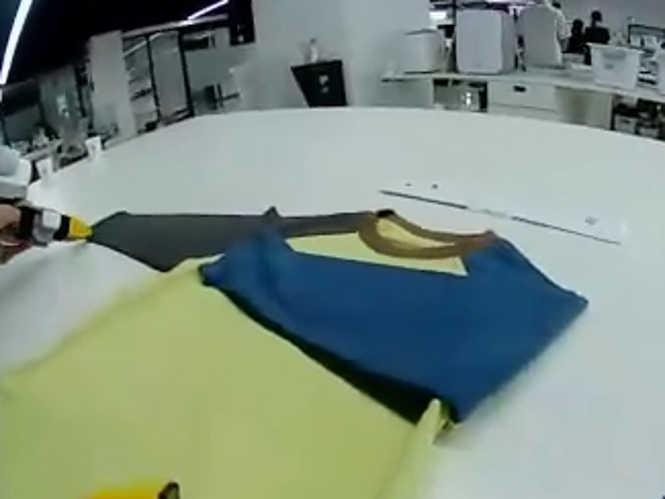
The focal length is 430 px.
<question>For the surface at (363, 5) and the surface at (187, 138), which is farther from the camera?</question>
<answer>the surface at (363, 5)</answer>
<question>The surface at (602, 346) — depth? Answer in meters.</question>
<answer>approximately 0.23 m</answer>
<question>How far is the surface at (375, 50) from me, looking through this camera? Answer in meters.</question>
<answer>approximately 2.79 m</answer>
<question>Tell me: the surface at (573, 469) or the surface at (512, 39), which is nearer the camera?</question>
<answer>the surface at (573, 469)</answer>
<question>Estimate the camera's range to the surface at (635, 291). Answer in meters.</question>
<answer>approximately 0.28 m</answer>
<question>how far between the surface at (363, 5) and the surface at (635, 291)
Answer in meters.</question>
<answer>approximately 2.89 m</answer>
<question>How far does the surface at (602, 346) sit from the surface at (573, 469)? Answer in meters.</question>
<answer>approximately 0.10 m</answer>
